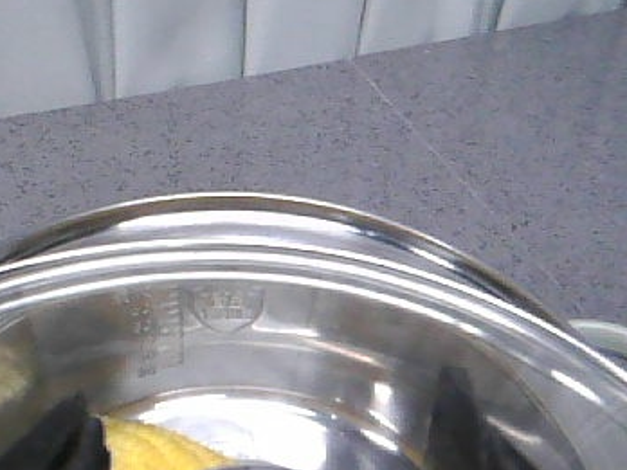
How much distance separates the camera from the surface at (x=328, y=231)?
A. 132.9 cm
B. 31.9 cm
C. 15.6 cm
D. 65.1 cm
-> B.
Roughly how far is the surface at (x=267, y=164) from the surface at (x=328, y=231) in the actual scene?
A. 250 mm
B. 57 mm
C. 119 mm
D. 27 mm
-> A.
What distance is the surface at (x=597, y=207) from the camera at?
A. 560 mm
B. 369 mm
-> A.
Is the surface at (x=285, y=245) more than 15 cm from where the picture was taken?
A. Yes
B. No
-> A.
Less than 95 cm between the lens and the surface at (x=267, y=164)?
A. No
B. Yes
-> B.
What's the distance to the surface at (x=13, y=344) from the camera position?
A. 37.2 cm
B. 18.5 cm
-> B.
